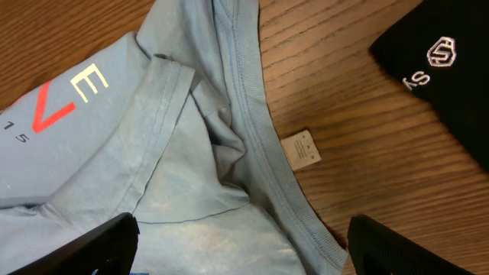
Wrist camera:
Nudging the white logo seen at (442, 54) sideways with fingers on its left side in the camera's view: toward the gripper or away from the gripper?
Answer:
away from the gripper
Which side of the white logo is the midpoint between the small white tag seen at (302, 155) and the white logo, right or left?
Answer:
left
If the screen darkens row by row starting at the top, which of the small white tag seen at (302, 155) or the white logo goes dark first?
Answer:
the white logo
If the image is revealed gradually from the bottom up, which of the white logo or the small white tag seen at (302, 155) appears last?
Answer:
the white logo
